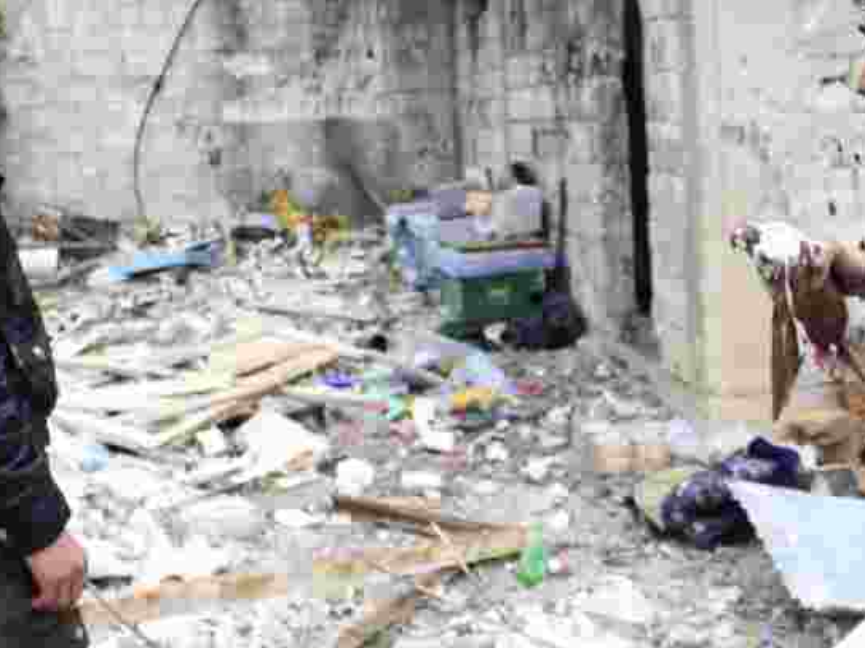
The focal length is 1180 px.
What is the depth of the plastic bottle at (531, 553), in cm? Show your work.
Opposite edges: (531, 527), (531, 586)
Actual size ~ 22.9 cm
Size in the image = 586 - 527 = 59 px
Depth = focal length * actual size / size in the image = 1180 * 22.9 / 59 = 458.0 cm
